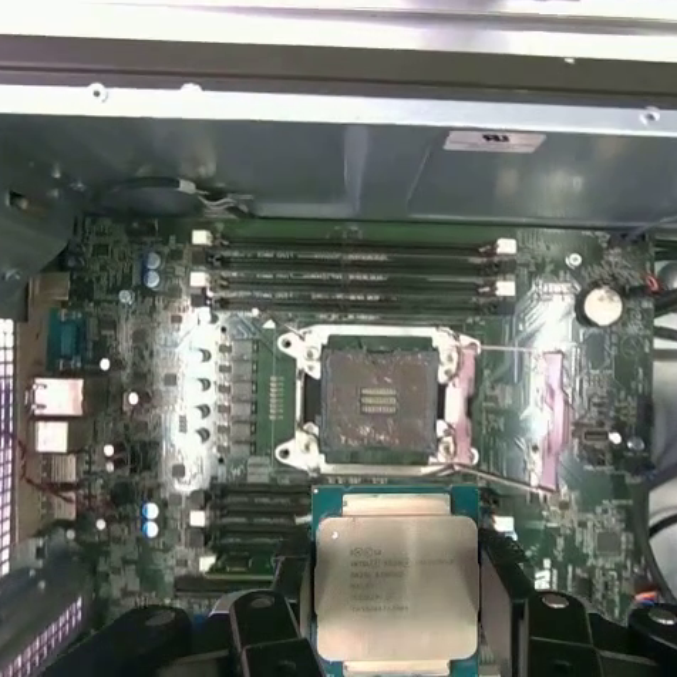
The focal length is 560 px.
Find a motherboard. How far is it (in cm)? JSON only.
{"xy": [273, 357], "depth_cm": 28.9}
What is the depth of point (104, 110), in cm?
13.8
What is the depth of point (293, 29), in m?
0.309
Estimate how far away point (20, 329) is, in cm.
25.2
